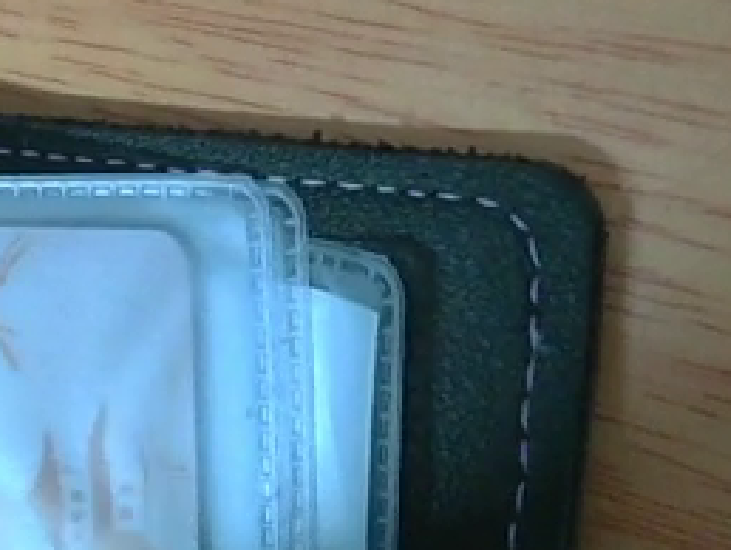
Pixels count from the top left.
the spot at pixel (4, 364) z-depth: 87 mm
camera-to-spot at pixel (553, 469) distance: 77 mm
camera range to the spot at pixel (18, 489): 89 mm
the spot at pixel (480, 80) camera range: 77 mm
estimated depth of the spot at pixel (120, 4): 89 mm
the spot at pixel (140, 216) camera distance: 83 mm
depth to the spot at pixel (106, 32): 90 mm
